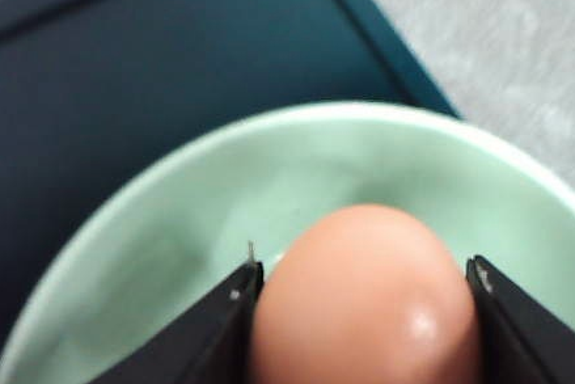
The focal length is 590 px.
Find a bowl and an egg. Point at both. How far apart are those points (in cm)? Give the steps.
Bowl: at (261, 177), depth ≈ 13.9 cm
Egg: at (366, 354), depth ≈ 9.3 cm
Difference in the image plane ≈ 3.5 cm
Depth difference = 13.9 - 9.3 = 4.6 cm
Straight-line distance = √(difference in the image plane² + depth difference²) = √(3.5² + 4.6²) = 5.8 cm
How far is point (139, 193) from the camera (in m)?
0.12
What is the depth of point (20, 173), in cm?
17.1
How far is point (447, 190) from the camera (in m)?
0.15
